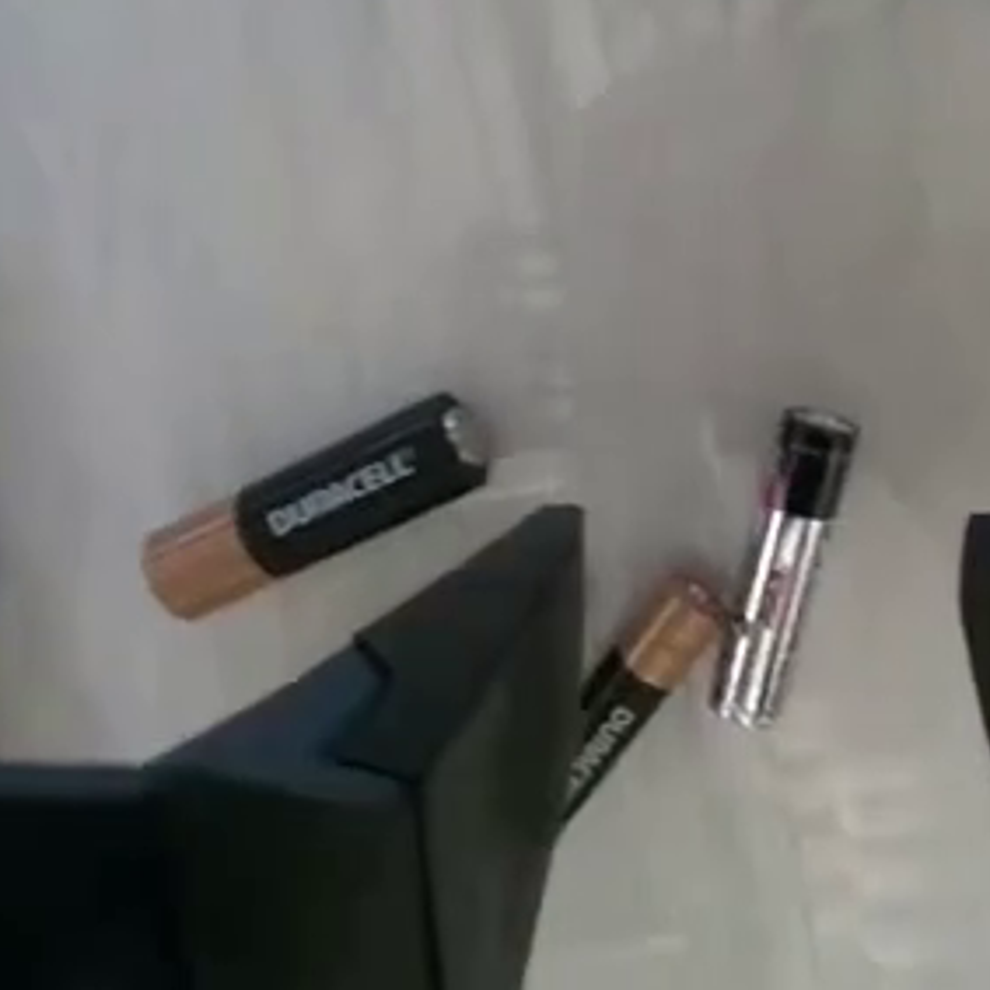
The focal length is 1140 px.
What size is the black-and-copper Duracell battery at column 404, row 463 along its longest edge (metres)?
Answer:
Roughly 0.051 m.
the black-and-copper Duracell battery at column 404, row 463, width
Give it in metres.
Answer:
Roughly 0.013 m.
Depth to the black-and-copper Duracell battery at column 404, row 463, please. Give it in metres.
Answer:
Roughly 0.147 m.
